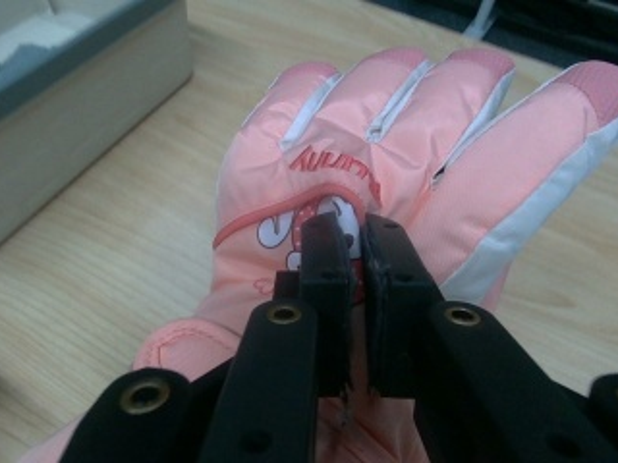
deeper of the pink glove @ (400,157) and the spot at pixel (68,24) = spot at pixel (68,24)
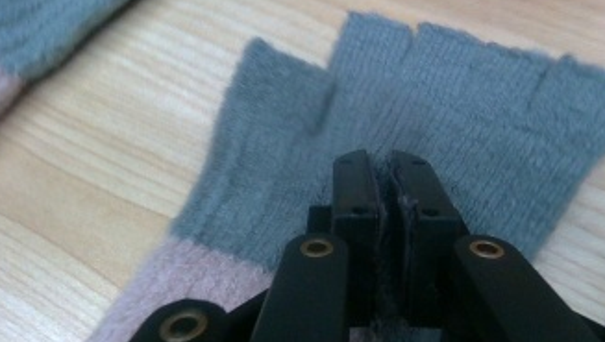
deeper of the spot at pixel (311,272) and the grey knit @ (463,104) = grey knit @ (463,104)
